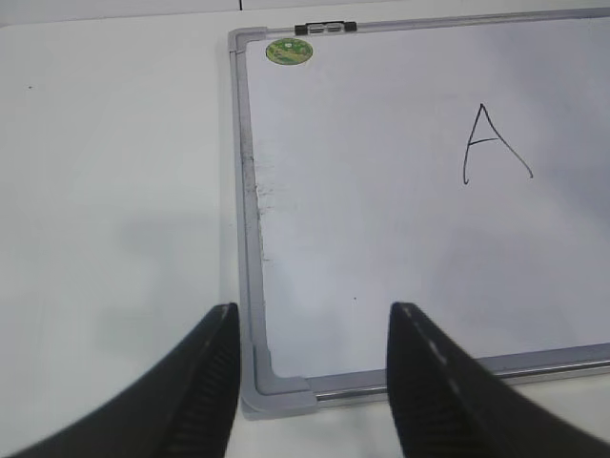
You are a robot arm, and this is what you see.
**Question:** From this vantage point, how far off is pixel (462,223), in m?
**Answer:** It's roughly 0.384 m from the lens.

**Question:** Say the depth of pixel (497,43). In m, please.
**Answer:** Roughly 0.548 m from the viewpoint.

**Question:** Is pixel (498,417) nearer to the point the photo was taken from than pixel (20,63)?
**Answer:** Yes.

